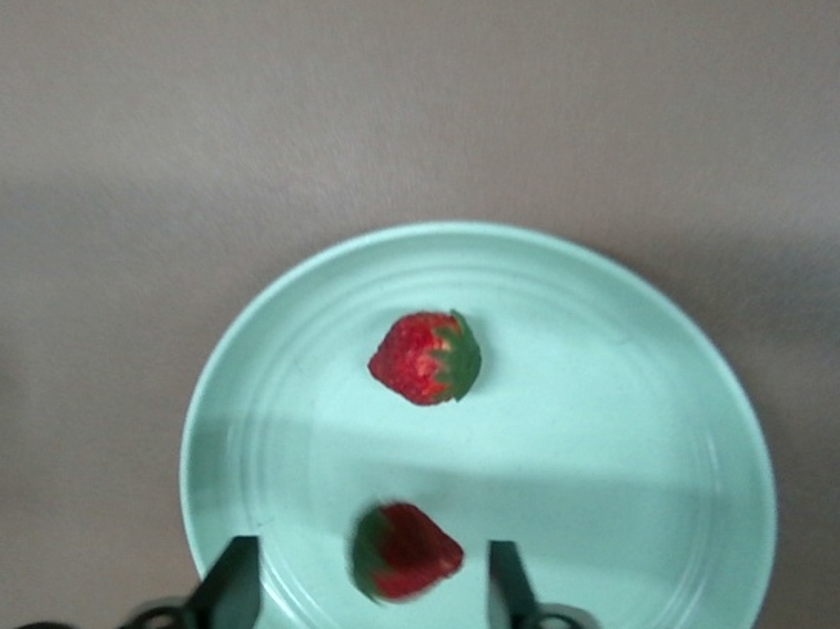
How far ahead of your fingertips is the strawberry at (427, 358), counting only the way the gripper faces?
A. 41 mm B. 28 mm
B. 28 mm
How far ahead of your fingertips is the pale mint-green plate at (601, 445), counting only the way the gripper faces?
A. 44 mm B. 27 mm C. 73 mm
A. 44 mm
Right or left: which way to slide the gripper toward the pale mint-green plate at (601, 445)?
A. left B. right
B. right
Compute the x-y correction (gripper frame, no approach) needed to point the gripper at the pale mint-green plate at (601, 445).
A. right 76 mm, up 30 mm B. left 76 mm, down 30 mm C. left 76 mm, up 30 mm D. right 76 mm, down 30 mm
A. right 76 mm, up 30 mm
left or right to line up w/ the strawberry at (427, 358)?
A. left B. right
B. right
